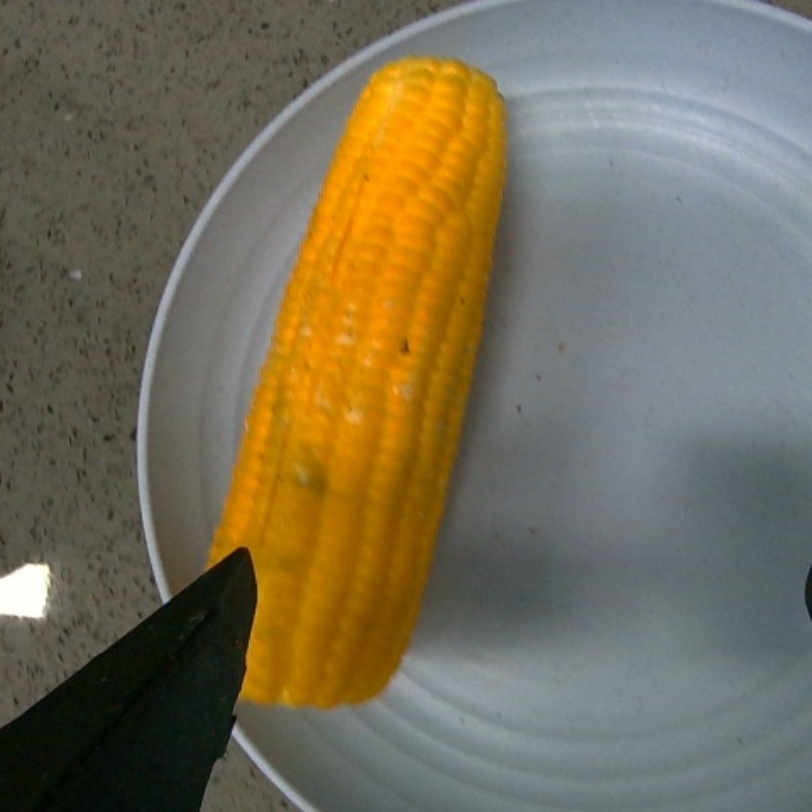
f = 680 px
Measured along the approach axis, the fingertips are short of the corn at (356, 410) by 4.7 cm.
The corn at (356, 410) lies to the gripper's left.
